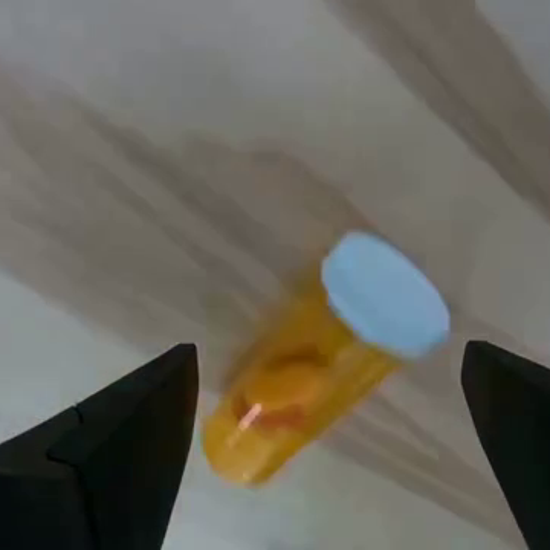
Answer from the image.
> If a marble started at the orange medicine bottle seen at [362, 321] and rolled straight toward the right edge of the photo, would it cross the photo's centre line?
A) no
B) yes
A
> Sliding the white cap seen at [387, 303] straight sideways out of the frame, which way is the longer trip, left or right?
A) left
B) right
A
